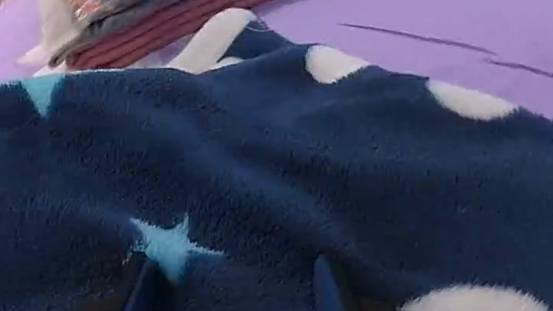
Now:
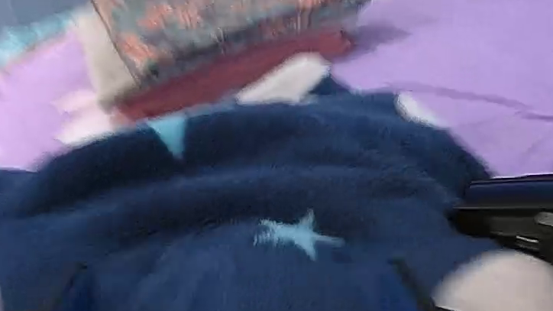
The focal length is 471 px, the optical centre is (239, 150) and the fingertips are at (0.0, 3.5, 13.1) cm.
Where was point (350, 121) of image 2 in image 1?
[242, 91]
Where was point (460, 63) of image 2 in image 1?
[427, 0]
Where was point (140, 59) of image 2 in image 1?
[82, 11]
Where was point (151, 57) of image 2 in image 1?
[92, 9]
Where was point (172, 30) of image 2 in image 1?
out of view
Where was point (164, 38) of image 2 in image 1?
out of view
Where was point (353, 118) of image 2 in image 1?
[246, 88]
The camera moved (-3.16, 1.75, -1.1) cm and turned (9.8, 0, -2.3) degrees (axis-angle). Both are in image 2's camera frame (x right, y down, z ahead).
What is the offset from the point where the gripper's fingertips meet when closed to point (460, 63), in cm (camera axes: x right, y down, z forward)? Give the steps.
Match in image 1: (427, 0)
Lens distortion: too large to triangulate
Estimated depth: about 30.7 cm
Right of the camera: about 15.8 cm
Down from the camera: about -6.3 cm
From the fingertips = (right, down, depth) - fingertips = (15.8, -6.3, 30.7) - (0.0, 3.5, 13.1) = (15.8, -9.8, 17.6) cm
Is that point where the fingertips would close? no
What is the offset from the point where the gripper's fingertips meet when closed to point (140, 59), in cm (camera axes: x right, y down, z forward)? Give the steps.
Match in image 1: (82, 11)
Lens distortion: too large to triangulate
Estimated depth: about 29.8 cm
Right of the camera: about -6.4 cm
Down from the camera: about -6.0 cm
From the fingertips = (right, down, depth) - fingertips = (-6.4, -6.0, 29.8) - (0.0, 3.5, 13.1) = (-6.4, -9.5, 16.7) cm
Is that point where the fingertips would close? no
